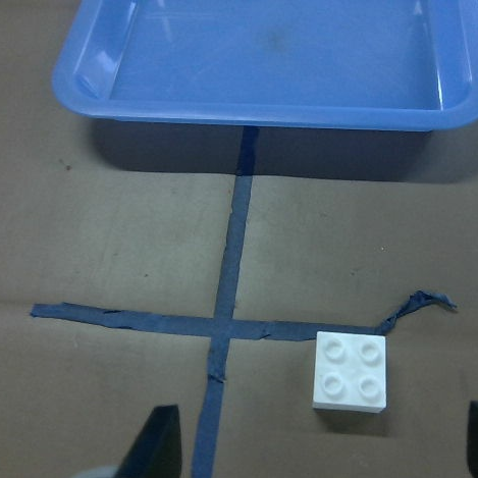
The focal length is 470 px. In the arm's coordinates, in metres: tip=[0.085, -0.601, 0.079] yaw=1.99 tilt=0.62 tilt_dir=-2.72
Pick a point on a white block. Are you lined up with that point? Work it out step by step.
White block: at (351, 361)
Where the gripper would land, going straight down: (314, 440)
Offset right in the picture ≈ 0.017 m
Offset up in the picture ≈ 0.031 m
Picture right, in the arm's axes = (cos(yaw), sin(yaw)) = (cos(1.99), sin(1.99)) = (-0.407, 0.913)
Picture up, in the arm's axes = (-sin(yaw), cos(yaw)) = (-0.913, -0.407)
Move = offset right * picture right + offset up * picture up = 0.017 * (-0.407, 0.913) + 0.031 * (-0.913, -0.407) = (-0.035, 0.003) m
New position = tip + move = (0.085, -0.601) + (-0.035, 0.003) = (0.050, -0.598) m
Length of the move = sqrt((-0.035)^2 + 0.003^2) = 0.035 m
Lined up (within 0.02 m)? 0.035 >= 0.02, so no
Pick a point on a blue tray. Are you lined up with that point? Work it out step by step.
Blue tray: at (401, 65)
Where the gripper would land, going straight down: (314, 440)
Offset right in the picture ≈ 0.070 m
Offset up in the picture ≈ 0.236 m
Picture right, in the arm's axes = (cos(yaw), sin(yaw)) = (cos(1.99), sin(1.99)) = (-0.407, 0.913)
Picture up, in the arm's axes = (-sin(yaw), cos(yaw)) = (-0.913, -0.407)
Move = offset right * picture right + offset up * picture up = 0.070 * (-0.407, 0.913) + 0.236 * (-0.913, -0.407) = (-0.244, -0.032) m
New position = tip + move = (0.085, -0.601) + (-0.244, -0.032) = (-0.159, -0.633) m
Length of the move = sqrt((-0.244)^2 + (-0.032)^2) = 0.246 m
Lined up (within 0.02 m)? 0.246 >= 0.02, so no
